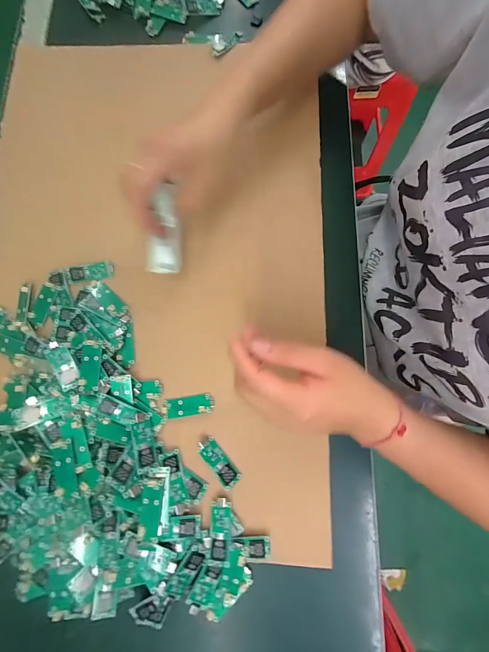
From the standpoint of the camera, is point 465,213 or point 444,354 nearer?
point 465,213

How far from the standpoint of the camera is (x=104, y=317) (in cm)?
29.3

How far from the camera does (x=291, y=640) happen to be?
0.288 metres

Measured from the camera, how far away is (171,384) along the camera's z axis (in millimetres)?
298

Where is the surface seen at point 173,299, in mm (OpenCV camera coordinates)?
(-81, -34, 310)

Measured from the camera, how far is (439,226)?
0.704ft

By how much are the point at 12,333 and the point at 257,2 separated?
0.523m

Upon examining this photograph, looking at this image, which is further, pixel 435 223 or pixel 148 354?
pixel 148 354

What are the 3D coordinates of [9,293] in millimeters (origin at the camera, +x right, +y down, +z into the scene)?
(-267, -40, 312)

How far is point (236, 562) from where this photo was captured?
0.270m

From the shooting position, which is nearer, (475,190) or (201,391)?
(475,190)

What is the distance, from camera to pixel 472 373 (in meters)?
0.206

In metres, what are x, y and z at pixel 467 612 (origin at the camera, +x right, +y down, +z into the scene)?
(0.671, 0.850, 0.940)

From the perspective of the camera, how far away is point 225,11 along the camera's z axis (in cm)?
34.0

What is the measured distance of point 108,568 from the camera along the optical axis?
0.260 metres

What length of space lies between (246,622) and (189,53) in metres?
0.643

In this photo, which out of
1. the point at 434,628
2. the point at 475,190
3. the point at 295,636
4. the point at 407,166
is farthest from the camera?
the point at 434,628

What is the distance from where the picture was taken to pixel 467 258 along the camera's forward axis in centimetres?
19.5

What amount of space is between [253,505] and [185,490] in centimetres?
6.8

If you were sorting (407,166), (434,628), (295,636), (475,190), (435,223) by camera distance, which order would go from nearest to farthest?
(475,190)
(435,223)
(407,166)
(295,636)
(434,628)

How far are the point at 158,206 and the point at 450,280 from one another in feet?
0.834

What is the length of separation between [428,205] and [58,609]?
1.555ft

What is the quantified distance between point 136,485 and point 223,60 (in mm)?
494
